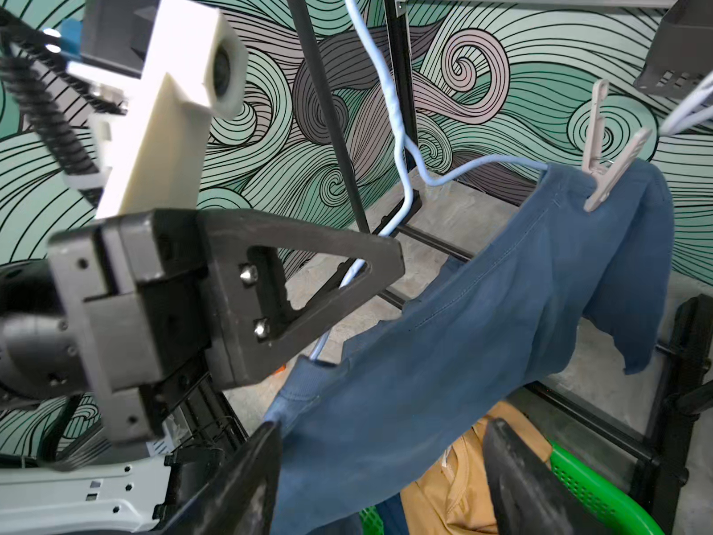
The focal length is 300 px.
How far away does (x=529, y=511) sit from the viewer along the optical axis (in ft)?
0.221

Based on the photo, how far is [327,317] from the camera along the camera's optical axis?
0.431 feet

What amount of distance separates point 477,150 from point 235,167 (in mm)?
552

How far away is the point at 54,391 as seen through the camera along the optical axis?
4.91 inches

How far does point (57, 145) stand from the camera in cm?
11.9

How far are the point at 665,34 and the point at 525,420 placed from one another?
0.383 metres

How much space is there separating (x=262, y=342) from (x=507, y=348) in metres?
0.188

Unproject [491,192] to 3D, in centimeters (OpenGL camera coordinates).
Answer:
(35.5, 18.3, -76.0)

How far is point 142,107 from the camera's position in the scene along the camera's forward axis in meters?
0.113

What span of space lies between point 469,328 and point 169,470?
0.395 m

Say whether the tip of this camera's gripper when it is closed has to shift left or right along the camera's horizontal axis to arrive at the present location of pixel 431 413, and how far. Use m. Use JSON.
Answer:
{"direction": "right", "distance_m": 0.048}

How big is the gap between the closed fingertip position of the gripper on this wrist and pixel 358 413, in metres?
0.093

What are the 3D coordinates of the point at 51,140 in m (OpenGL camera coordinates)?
(-0.112, 0.044, -0.118)

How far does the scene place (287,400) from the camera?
14.7 centimetres

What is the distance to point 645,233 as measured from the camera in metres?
0.240

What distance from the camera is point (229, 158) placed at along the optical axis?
0.573 m

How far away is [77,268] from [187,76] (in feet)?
0.240

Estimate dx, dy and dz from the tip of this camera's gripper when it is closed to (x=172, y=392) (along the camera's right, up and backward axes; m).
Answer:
(-0.067, 0.012, -0.007)

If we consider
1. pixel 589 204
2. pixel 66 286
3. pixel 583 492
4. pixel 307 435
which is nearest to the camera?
pixel 66 286

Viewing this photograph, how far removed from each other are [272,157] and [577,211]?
563mm

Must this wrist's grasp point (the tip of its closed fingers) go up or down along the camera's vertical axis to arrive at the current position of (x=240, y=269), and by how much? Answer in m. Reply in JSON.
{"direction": "up", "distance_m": 0.049}

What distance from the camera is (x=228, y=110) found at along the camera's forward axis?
139 millimetres

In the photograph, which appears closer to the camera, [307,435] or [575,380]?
[307,435]

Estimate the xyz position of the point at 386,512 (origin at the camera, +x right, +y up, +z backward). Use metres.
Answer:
(0.040, -0.300, -0.397)

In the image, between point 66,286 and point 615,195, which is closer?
point 66,286

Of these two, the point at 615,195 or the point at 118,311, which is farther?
the point at 615,195

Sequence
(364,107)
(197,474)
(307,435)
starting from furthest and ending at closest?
(364,107), (197,474), (307,435)
